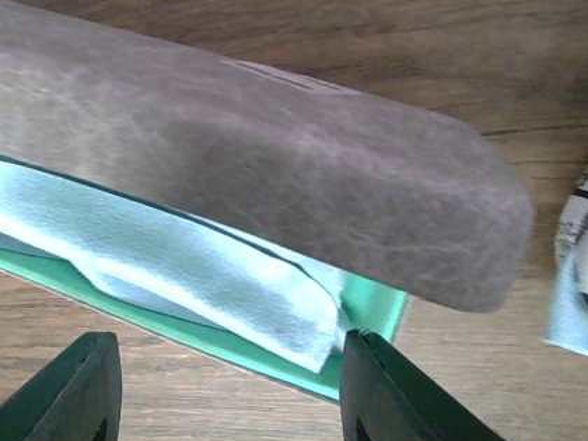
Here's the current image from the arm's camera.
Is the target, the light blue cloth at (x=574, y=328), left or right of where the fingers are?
right
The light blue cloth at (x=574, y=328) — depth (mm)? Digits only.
120
